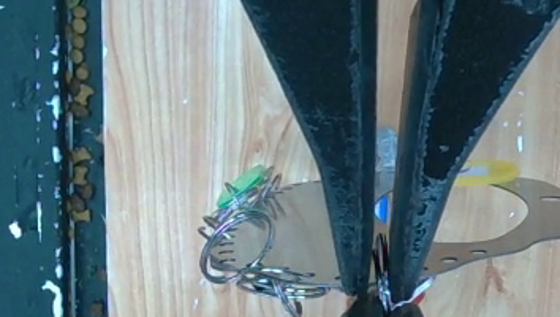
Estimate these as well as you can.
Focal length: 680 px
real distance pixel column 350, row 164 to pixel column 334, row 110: 1 cm
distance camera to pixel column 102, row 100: 36 cm
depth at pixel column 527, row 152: 35 cm
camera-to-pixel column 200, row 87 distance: 35 cm
